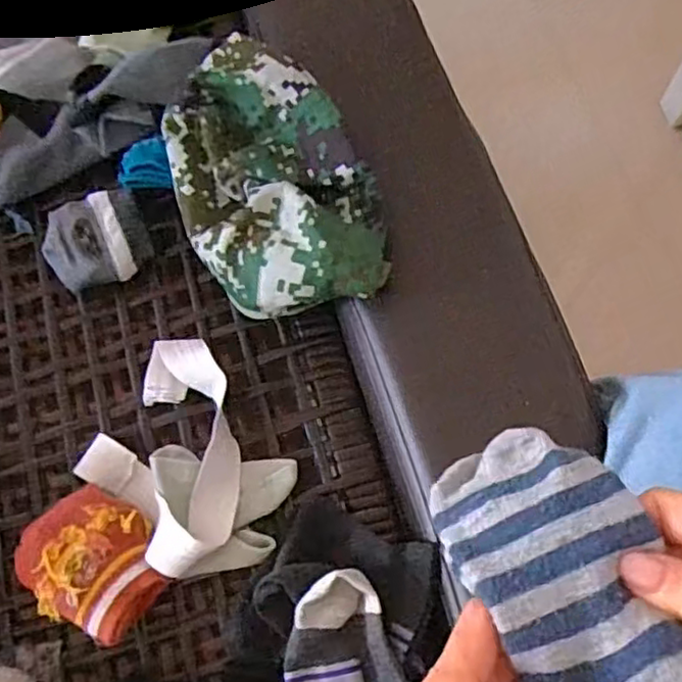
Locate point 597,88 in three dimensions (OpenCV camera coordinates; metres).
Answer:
(0.454, -0.447, 1.228)

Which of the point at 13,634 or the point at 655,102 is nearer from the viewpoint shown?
the point at 13,634

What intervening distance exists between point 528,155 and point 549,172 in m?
0.052

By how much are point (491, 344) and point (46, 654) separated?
0.364 metres

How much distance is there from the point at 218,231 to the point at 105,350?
143 millimetres

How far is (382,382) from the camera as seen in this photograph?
0.474 meters

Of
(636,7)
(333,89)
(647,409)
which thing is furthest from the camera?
(636,7)

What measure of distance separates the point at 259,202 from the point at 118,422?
0.640 feet

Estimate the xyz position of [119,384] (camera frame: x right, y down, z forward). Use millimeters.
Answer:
(-171, 34, 538)

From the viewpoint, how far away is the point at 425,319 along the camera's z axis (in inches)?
19.00

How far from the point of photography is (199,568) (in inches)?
17.95

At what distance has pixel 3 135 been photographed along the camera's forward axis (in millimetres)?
583

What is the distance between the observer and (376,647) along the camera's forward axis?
41.8 cm

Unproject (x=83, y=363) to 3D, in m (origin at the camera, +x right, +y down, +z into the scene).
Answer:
(-0.203, 0.018, 0.547)

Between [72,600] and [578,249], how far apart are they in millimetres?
1061

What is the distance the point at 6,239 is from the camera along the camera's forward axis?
578 mm

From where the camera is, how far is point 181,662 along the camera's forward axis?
1.551 feet

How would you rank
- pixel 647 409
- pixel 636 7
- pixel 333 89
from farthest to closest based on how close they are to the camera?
1. pixel 636 7
2. pixel 333 89
3. pixel 647 409

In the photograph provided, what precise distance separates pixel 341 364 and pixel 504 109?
0.957 meters

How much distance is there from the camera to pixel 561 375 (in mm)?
464

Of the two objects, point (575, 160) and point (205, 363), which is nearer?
point (205, 363)

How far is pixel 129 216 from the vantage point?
1.807ft

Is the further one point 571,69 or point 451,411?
point 571,69
